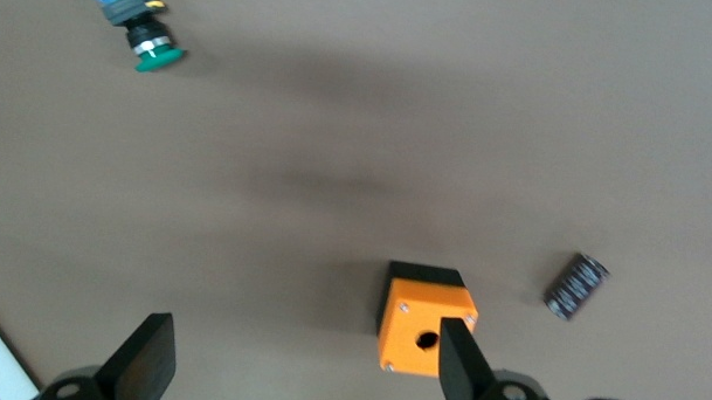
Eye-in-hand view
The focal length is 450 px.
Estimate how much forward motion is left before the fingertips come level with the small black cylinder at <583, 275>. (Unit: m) Around 0.253 metres to go.
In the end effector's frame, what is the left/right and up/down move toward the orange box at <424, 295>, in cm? To center the orange box at <424, 295> on the tool axis, the gripper moves 8.7 centimetres to the right and 8.4 centimetres down.
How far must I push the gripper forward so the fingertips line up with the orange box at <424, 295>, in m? 0.226 metres more.
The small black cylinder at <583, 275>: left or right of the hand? From what I can see, right.
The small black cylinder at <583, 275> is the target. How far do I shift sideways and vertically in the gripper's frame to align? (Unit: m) Shift 0.244 metres to the right and 0.077 metres down.
